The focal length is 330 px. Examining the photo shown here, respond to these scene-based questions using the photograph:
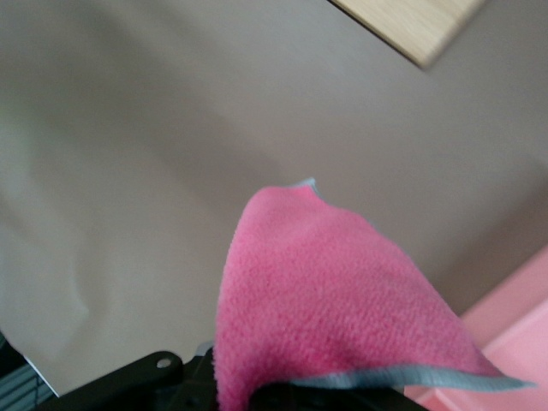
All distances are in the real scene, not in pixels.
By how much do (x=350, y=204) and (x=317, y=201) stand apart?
296 millimetres

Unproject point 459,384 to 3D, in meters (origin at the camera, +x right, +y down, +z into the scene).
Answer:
(0.050, 0.049, 0.090)

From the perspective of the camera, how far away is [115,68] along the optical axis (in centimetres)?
52.3

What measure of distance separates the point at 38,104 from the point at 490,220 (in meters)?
0.730

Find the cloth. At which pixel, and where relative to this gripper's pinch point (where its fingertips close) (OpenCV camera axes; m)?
[324, 300], offset (0.026, -0.031, -0.060)

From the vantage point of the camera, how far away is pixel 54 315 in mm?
641

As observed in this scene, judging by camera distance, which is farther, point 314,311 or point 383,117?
point 383,117

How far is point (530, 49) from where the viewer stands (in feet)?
1.172

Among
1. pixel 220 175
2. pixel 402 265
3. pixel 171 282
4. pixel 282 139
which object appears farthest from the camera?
pixel 171 282

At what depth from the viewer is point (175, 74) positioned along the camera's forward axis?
0.492m

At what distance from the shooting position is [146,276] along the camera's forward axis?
559 millimetres

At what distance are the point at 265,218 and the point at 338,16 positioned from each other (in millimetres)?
376

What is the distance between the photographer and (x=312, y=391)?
10.2cm

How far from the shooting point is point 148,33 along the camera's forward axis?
0.497 meters

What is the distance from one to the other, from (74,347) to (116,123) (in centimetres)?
43.9

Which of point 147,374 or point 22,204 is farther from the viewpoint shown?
point 22,204

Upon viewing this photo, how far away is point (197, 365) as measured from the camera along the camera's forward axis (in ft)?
0.370

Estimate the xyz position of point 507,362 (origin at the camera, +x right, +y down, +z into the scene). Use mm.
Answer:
(286, 193, 406)
